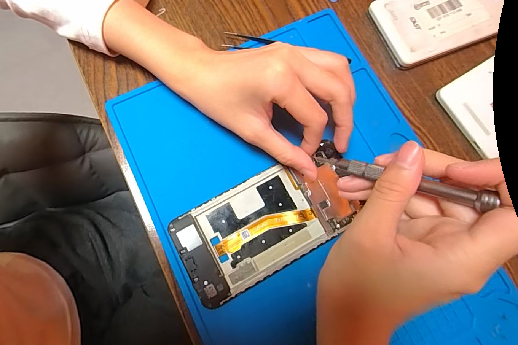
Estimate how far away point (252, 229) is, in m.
0.22
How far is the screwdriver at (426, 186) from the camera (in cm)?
16.8
